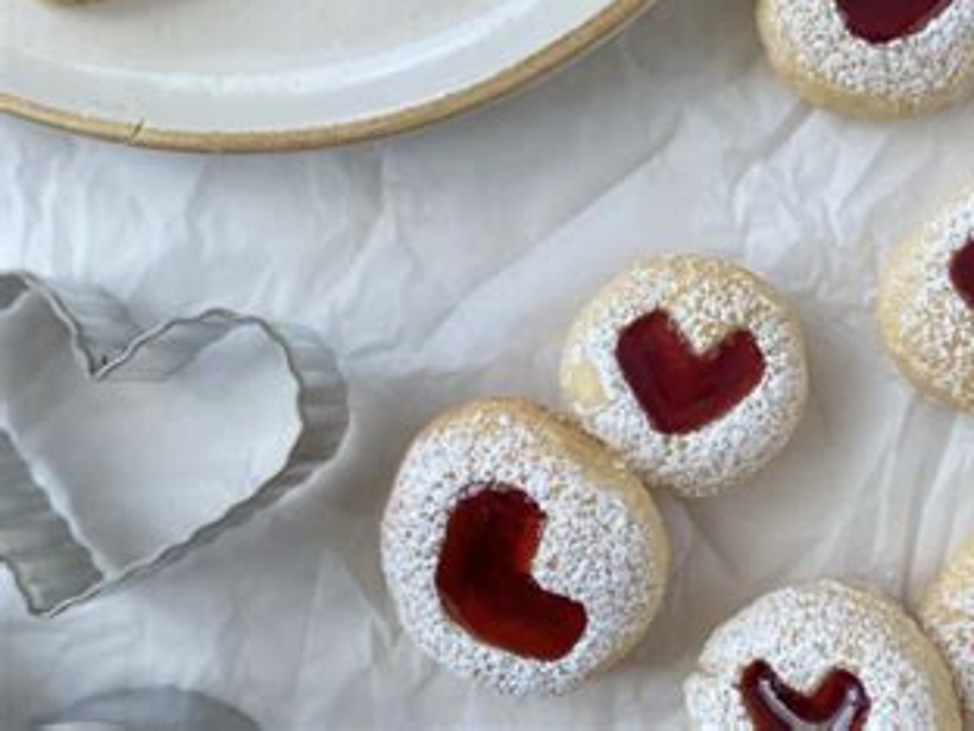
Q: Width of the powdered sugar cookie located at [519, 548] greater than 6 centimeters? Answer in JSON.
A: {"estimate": false}
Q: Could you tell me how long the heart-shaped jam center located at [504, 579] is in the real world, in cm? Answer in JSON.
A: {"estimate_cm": 2.6}
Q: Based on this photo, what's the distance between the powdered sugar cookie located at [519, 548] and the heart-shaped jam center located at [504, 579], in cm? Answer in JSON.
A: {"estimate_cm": 0.5}
